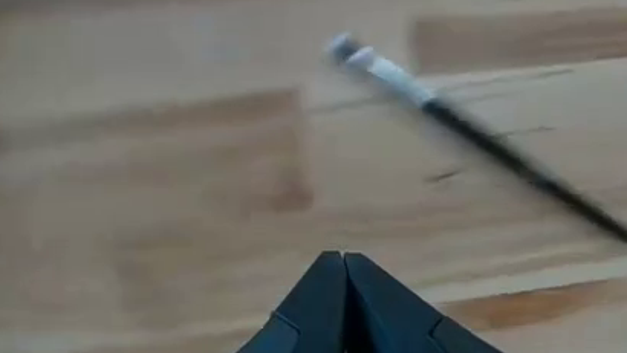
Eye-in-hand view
What is the two-direction offset between the gripper axis and the brush at (468, 135)? Relative to where the gripper currently aims, the brush at (468, 135) lies 49 mm to the right and 14 mm up.
Along the direction of approach, how far does the brush at (468, 135) lie ahead of the tips? Looking down the gripper's axis, the fingertips are behind the brush at (468, 135) by 79 mm.
